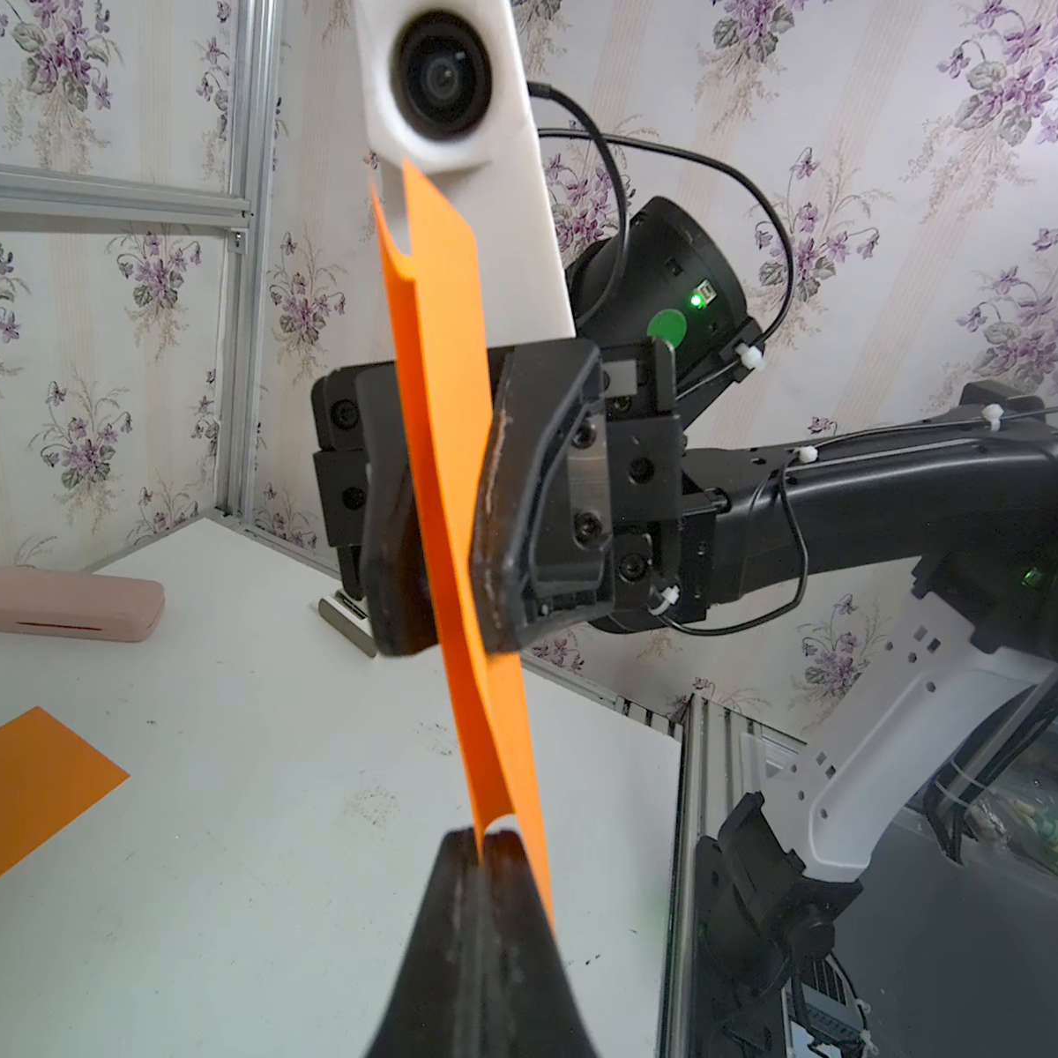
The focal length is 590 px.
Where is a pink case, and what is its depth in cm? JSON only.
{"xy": [26, 600], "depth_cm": 60.3}
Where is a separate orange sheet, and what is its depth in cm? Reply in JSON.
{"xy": [14, 787], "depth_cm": 47.3}
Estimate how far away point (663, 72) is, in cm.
60.3
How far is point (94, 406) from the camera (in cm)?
68.5
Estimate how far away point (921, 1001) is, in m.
0.510
